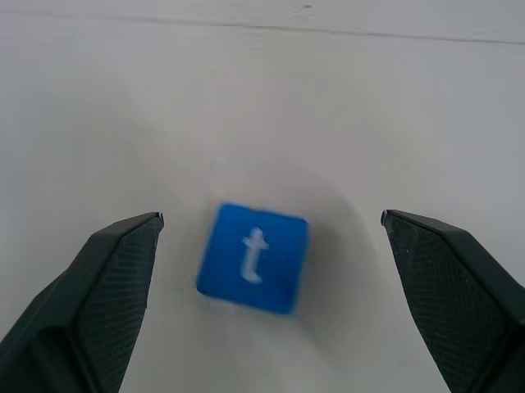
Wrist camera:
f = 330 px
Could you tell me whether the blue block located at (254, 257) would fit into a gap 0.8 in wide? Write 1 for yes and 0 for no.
0
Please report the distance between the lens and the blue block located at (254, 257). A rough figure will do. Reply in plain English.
Along the camera's viewing axis, the blue block located at (254, 257) is 10 cm out.
